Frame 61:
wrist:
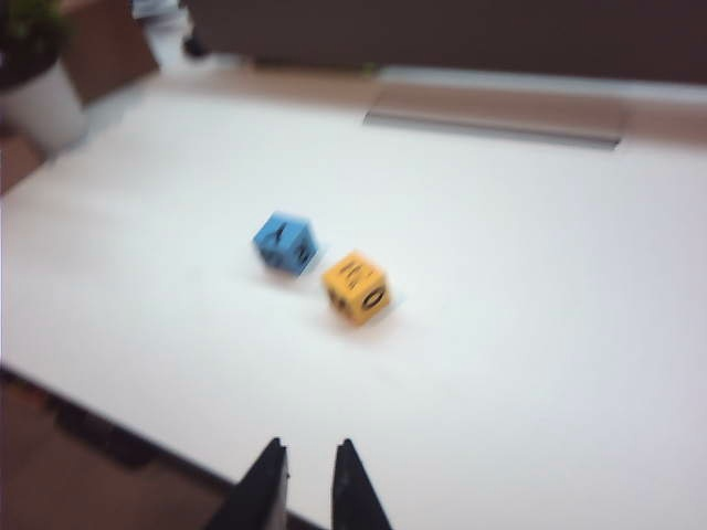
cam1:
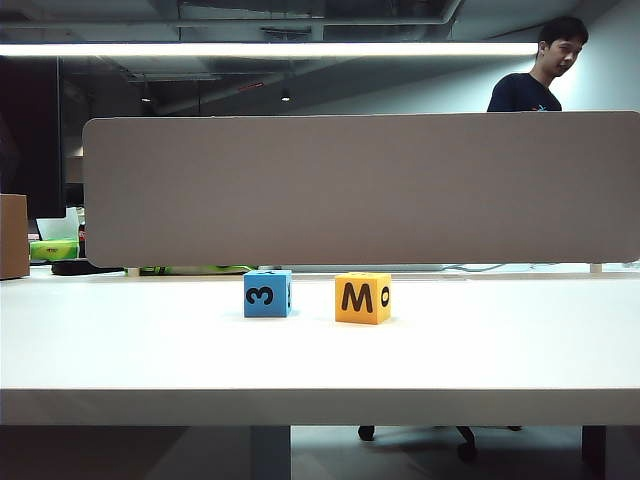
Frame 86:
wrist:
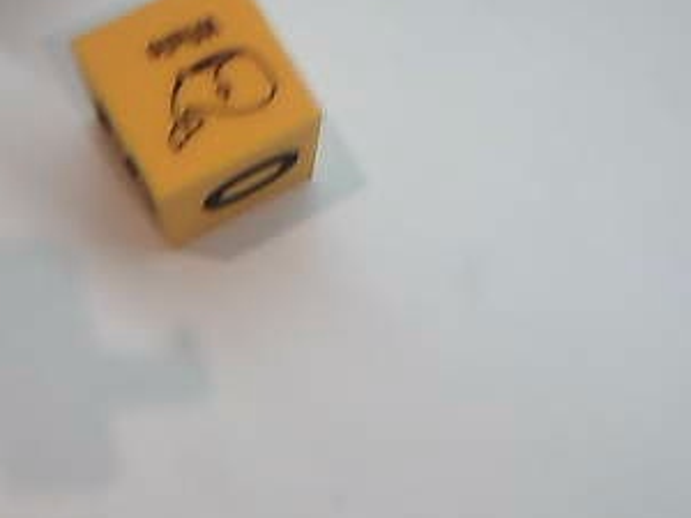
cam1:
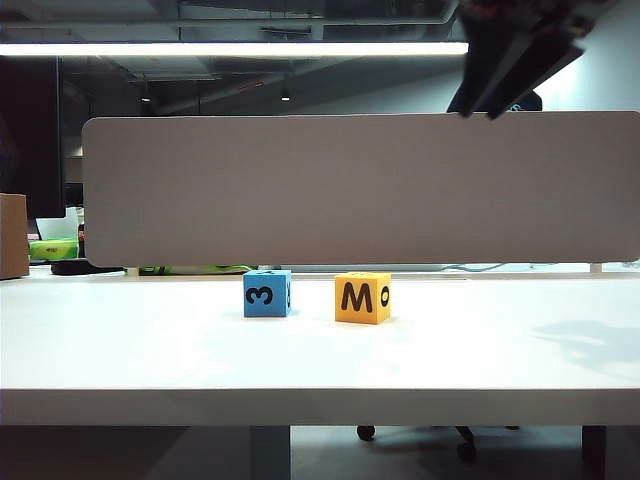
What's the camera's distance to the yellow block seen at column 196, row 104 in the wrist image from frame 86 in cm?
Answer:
Somewhere near 27.7cm.
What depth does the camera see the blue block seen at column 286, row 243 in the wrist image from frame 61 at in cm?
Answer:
Somewhere near 56.9cm.
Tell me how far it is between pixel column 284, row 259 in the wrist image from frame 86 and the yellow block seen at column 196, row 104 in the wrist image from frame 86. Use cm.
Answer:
It's about 6.1cm.
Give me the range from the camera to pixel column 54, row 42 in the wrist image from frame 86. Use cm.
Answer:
Roughly 33.1cm.
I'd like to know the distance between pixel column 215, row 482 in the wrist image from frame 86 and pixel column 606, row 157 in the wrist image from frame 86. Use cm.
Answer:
roughly 15.9cm
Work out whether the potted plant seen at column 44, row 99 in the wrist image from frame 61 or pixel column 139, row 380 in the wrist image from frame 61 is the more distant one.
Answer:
The potted plant seen at column 44, row 99 in the wrist image from frame 61 is more distant.
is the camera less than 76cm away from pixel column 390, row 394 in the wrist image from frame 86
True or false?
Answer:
true
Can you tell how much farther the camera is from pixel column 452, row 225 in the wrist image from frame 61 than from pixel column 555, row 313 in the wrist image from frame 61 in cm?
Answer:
I'd say 10.7cm.
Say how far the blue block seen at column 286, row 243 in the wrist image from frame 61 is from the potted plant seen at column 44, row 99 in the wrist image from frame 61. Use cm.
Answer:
I get 55.2cm.
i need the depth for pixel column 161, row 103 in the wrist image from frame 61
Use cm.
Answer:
Approximately 96.8cm.
